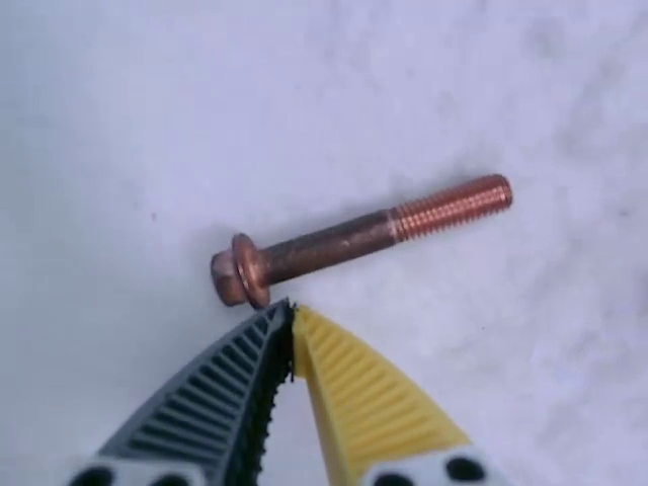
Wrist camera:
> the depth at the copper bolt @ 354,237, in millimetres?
116 mm
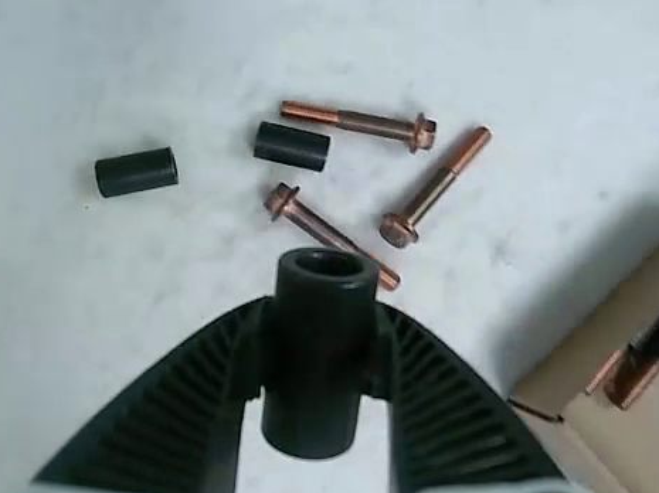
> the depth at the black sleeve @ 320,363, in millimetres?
119 mm
